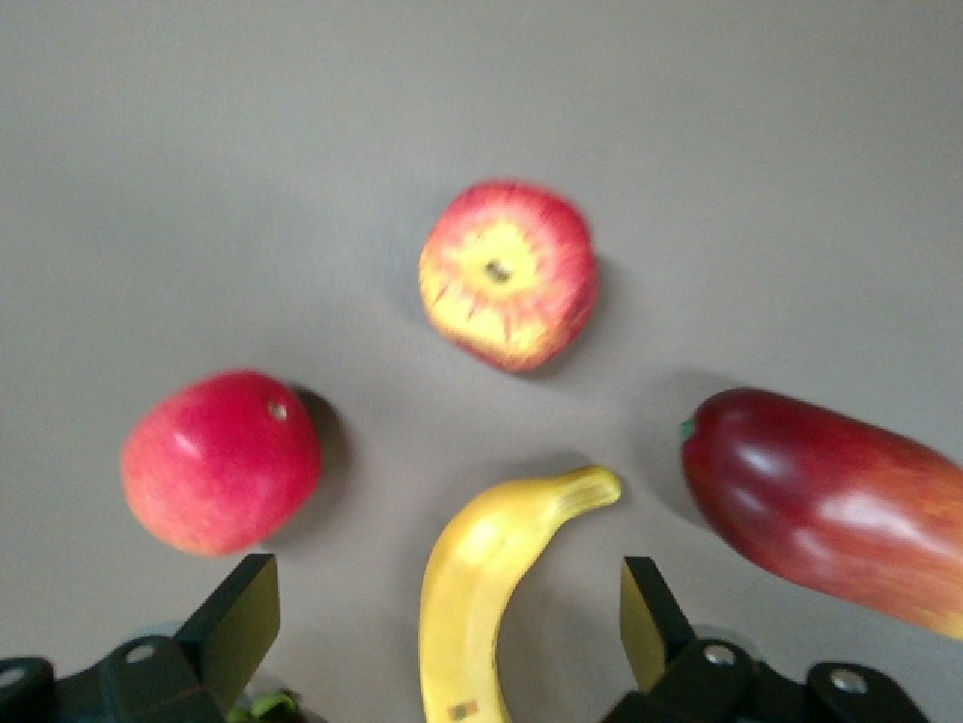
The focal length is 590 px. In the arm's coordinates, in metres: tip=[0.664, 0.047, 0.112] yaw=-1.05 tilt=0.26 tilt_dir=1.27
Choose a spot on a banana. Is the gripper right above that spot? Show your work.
Banana: pixel (497, 538)
Where the gripper would land: (492, 541)
Gap right in the picture ≈ 0.002 m
Gap up in the picture ≈ 0.001 m
Picture right, in the arm's axes = (cos(yaw), sin(yaw)) = (cos(-1.05), sin(-1.05)) = (0.498, -0.867)
Picture up, in the arm's axes = (-sin(yaw), cos(yaw)) = (0.867, 0.498)
Move = gap right * picture right + gap up * picture up = 0.002 * (0.498, -0.867) + 0.001 * (0.867, 0.498) = (0.002, -0.001) m
Target = tip + move = (0.664, 0.047) + (0.002, -0.001) = (0.666, 0.046) m
Distance to move = sqrt(0.002^2 + (-0.001)^2) = 0.002 m
Lined up (within 0.02 m)? 0.002 < 0.02, so yes
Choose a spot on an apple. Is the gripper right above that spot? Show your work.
Apple: pixel (506, 267)
Where the gripper would land: (492, 541)
Gap right in the picture ≈ 0.013 m
Gap up in the picture ≈ 0.102 m
Picture right, in the arm's axes = (cos(yaw), sin(yaw)) = (cos(-1.05), sin(-1.05)) = (0.498, -0.867)
Picture up, in the arm's axes = (-sin(yaw), cos(yaw)) = (0.867, 0.498)
Move = gap right * picture right + gap up * picture up = 0.013 * (0.498, -0.867) + 0.102 * (0.867, 0.498) = (0.095, 0.040) m
Target = tip + move = (0.664, 0.047) + (0.095, 0.040) = (0.759, 0.087) m
Distance to move = sqrt(0.095^2 + 0.040^2) = 0.103 m
Lined up (within 0.02 m)? 0.103 >= 0.02, so no
